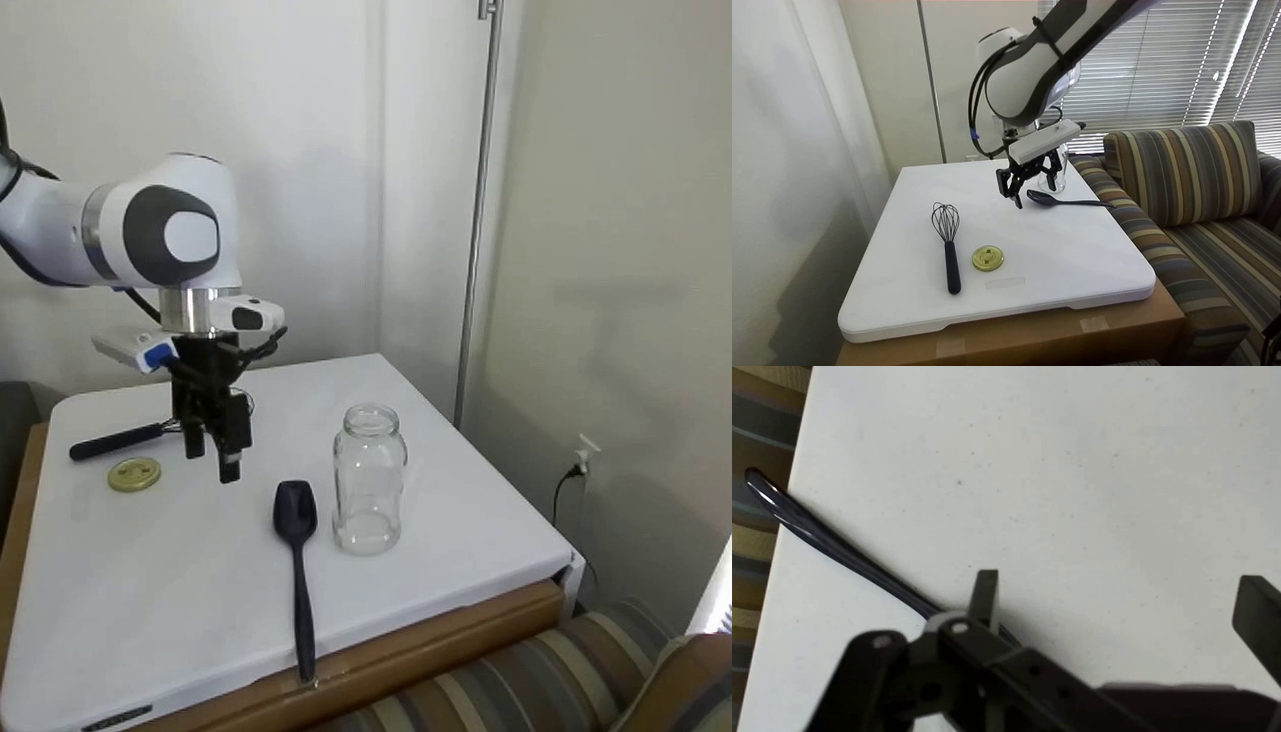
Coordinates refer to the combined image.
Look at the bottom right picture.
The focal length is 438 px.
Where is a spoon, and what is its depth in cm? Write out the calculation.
Location: (857, 560)
Edges: (745, 478), (929, 618)
Span in the image = √((929 − 745)² + (618 − 478)²) = 231 px
Real span ≈ 14.7 cm
Distance = focal length × real span / span in the image = 438 × 14.7 / 231 = 27.9 cm
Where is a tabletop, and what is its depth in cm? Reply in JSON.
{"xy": [1105, 470], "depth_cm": 23.4}
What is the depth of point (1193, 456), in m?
0.224
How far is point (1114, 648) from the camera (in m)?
0.253
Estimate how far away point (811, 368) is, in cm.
30.7
